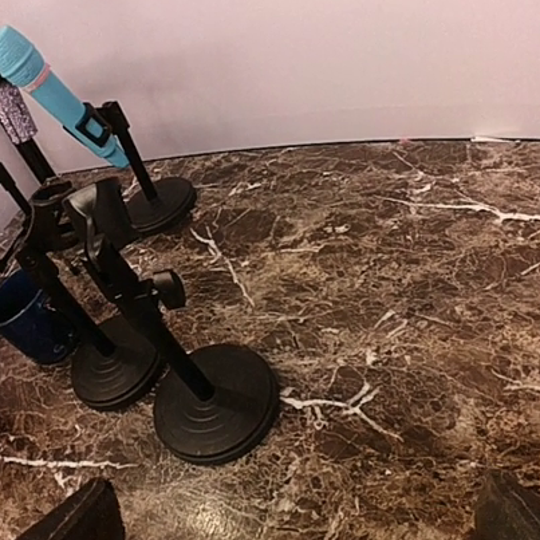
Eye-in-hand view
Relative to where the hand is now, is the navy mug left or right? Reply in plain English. For alignment with the navy mug, the direction of travel is left.
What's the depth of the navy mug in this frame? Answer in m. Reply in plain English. The navy mug has a depth from the camera of 0.41 meters.
